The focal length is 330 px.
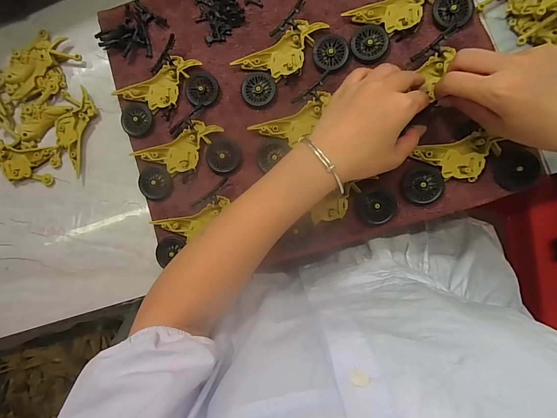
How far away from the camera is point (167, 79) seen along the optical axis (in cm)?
35.1

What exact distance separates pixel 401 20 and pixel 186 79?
233 millimetres

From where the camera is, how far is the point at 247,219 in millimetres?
265

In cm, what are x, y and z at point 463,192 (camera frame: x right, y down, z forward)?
(17.9, -1.8, 33.9)

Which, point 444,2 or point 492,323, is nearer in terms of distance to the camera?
point 492,323

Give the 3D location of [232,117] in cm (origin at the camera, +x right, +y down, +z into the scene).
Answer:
(-5.2, -10.2, 35.3)

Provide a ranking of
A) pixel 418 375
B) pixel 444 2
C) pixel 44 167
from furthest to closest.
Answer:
pixel 44 167 > pixel 444 2 > pixel 418 375

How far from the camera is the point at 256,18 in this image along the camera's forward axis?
348 mm

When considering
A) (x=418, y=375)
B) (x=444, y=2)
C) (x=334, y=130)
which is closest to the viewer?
(x=418, y=375)

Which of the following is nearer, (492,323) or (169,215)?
(492,323)

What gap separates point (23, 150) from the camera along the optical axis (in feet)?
1.185

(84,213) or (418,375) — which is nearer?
(418,375)

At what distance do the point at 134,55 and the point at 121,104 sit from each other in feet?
0.195

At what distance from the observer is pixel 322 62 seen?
13.39 inches

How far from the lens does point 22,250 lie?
0.374 m

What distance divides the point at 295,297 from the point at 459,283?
7.54 inches

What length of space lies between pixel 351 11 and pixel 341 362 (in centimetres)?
32.9

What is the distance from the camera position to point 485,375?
0.185 m

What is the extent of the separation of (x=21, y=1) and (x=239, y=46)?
0.271 metres

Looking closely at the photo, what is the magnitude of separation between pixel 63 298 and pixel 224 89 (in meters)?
0.307

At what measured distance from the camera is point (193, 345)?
239 millimetres

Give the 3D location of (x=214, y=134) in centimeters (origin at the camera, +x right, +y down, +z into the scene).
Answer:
(-7.2, -8.3, 35.1)

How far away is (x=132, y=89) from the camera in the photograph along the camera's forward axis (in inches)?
13.72
